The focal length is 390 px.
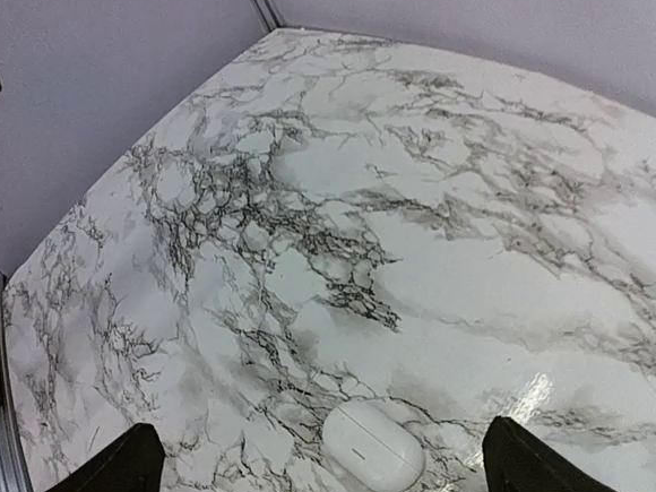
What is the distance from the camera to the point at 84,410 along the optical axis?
1.019ft

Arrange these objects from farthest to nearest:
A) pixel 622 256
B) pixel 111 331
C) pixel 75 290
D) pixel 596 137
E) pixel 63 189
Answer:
1. pixel 63 189
2. pixel 75 290
3. pixel 111 331
4. pixel 596 137
5. pixel 622 256

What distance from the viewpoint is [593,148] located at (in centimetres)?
28.4

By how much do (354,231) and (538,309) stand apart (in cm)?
15.8

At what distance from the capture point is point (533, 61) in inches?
14.36

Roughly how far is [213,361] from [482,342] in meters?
0.204

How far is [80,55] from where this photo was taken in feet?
1.642

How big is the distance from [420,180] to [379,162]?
4.8 centimetres

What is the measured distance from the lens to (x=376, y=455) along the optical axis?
196 mm

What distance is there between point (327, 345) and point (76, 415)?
0.895 ft

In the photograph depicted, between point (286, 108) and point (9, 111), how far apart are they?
1.521 ft

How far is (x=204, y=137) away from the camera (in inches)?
19.82

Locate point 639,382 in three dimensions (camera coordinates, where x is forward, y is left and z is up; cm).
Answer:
(17.9, -19.4, -8.4)

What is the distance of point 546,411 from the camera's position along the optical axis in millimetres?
195

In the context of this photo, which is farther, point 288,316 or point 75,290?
point 75,290

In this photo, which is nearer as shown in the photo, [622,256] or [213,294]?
[622,256]

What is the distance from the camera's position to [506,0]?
0.332m

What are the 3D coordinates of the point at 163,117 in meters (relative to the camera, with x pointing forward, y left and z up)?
(0.654, 0.304, 0.240)

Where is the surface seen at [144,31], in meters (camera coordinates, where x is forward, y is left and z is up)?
(0.552, 0.314, 0.372)

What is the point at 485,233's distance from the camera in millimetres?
278

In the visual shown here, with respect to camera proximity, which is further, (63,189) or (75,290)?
(63,189)

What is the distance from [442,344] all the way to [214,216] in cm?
26.5

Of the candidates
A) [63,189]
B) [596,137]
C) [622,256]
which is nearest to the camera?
[622,256]
